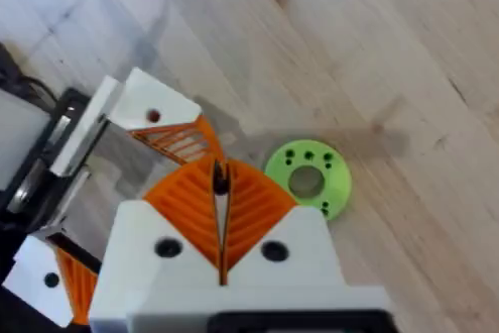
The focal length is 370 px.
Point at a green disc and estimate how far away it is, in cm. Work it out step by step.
Pixel: (305, 167)
Edge pixels: (282, 146), (346, 202)
Size in the image = √((346 − 282)² + (202 − 146)²) = 85 px
Physical size ≈ 8.5 cm
Depth = focal length × physical size / size in the image = 370 × 8.5 / 85 = 37.0 cm
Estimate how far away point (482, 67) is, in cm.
36.4
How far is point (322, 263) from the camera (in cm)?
12.6
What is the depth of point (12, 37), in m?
0.440
